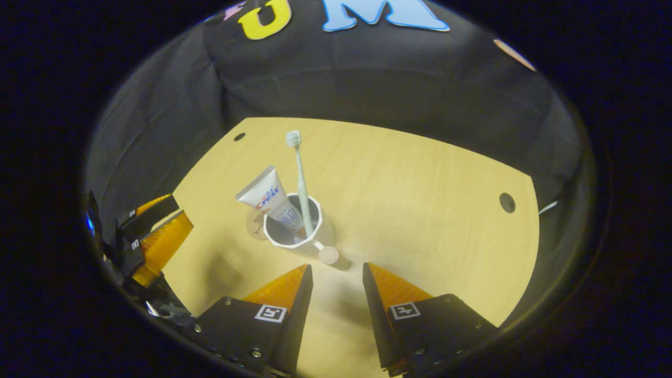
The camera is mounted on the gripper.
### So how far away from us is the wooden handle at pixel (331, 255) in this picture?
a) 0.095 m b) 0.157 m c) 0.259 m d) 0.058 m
b) 0.157 m

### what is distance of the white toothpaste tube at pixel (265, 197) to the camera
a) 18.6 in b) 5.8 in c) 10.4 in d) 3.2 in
b) 5.8 in

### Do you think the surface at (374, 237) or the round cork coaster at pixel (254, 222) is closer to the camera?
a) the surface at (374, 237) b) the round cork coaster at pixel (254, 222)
a) the surface at (374, 237)

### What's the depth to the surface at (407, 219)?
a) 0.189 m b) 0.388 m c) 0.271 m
c) 0.271 m

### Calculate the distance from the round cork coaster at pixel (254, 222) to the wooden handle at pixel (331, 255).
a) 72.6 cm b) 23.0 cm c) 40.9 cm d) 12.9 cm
b) 23.0 cm

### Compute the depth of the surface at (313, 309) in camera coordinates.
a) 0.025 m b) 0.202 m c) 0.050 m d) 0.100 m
b) 0.202 m

